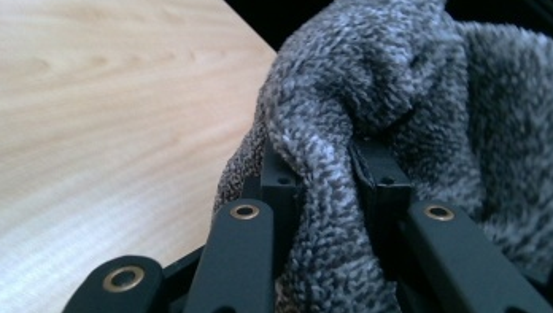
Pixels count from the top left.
Of the point at (x=469, y=131) and the point at (x=48, y=143), nearest the camera position is the point at (x=469, y=131).
Relative to the camera, the point at (x=108, y=224) sits at a depth of 20.0 centimeters.
Measured in 3D, the distance from the point at (x=293, y=150) to the point at (x=534, y=305) is 5.7 centimeters.
The camera is separated from the point at (x=534, y=305) by 4.9 centimeters.
